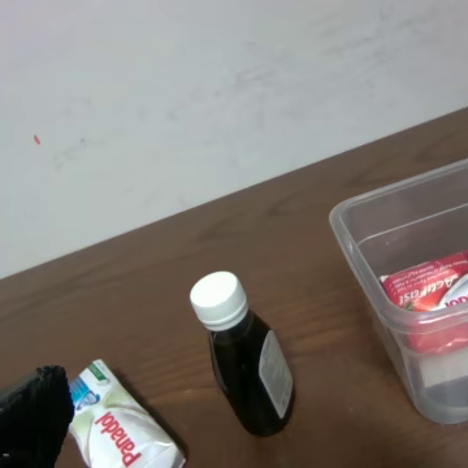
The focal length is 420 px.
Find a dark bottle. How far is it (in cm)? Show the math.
Position in the image: (252, 375)
Edge pixels: (213, 366), (275, 339)
Apparent span = √((275 - 213)² + (366 - 339)²) = 68 px
Actual span ≈ 4.4 cm
Distance = focal length × actual span / apparent span = 420 × 4.4 / 68 = 27.2 cm
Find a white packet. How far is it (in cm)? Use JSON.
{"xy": [122, 441], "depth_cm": 27.3}
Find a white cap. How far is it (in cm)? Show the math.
Position in the image: (219, 294)
Edge pixels: (207, 275), (232, 325)
Apparent span = √((232 - 207)² + (325 - 275)²) = 56 px
Actual span ≈ 3.3 cm
Distance = focal length × actual span / apparent span = 420 × 3.3 / 56 = 24.8 cm
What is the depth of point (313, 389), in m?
0.300
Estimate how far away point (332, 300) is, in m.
0.371
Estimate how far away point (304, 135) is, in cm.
59.8
